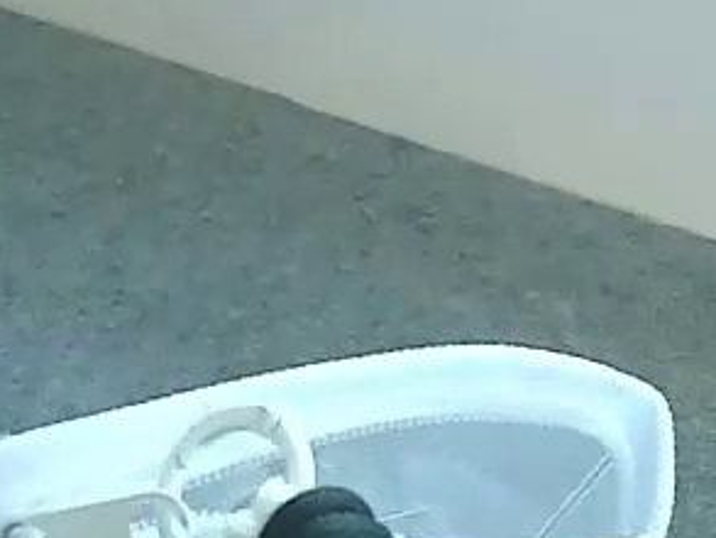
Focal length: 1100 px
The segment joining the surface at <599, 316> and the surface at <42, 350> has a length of 24.5 cm.
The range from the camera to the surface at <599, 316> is 50.0 cm.
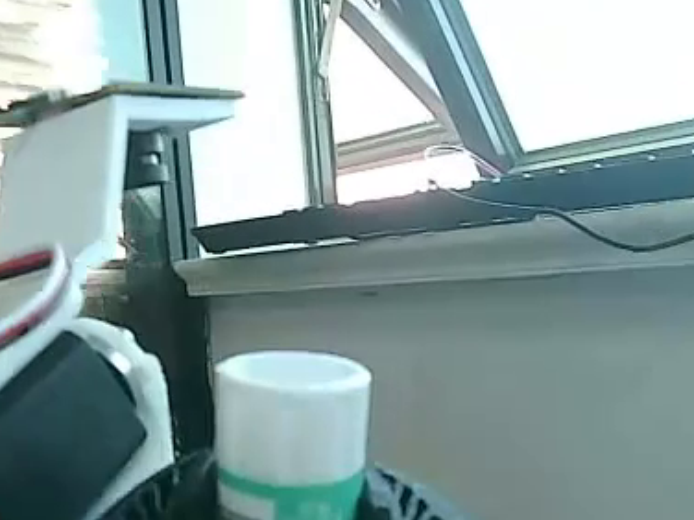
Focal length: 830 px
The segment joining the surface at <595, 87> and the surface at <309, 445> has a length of 87.0 cm.
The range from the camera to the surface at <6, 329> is 11.3 cm.
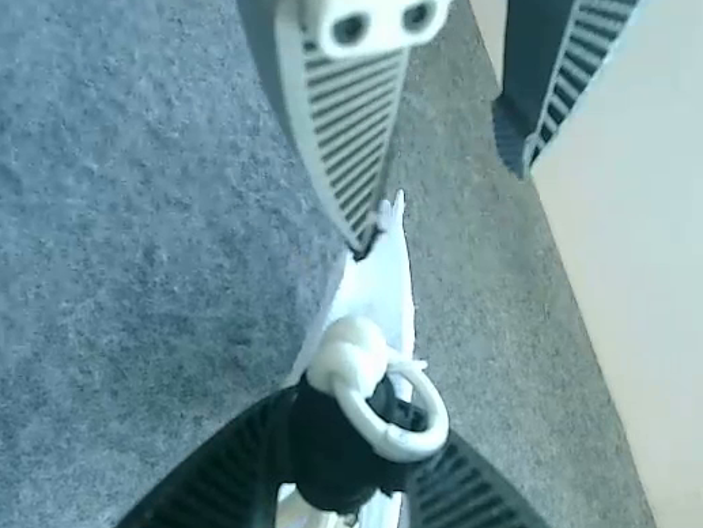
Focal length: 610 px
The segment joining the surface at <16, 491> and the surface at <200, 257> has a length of 13.1 cm.
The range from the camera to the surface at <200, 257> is 31.9 cm.
